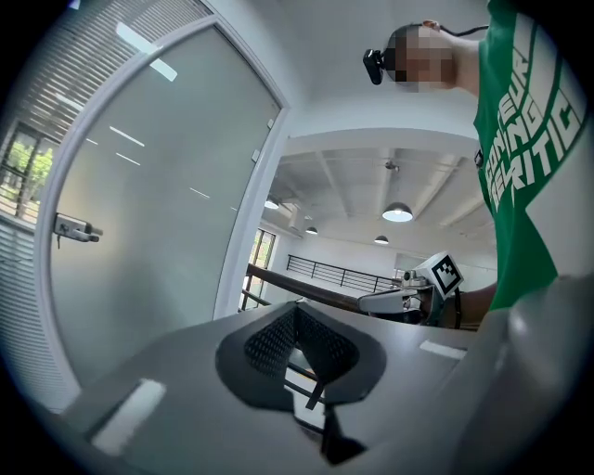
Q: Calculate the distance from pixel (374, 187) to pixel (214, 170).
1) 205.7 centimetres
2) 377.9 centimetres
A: 2
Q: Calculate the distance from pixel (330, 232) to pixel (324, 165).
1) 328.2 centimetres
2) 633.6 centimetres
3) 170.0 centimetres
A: 1
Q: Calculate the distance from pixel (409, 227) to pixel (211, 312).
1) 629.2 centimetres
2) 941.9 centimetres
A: 1
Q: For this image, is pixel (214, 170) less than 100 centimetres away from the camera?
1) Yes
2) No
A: 1
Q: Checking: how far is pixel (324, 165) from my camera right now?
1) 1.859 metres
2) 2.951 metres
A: 2
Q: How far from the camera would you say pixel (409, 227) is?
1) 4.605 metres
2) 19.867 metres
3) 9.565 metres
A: 1
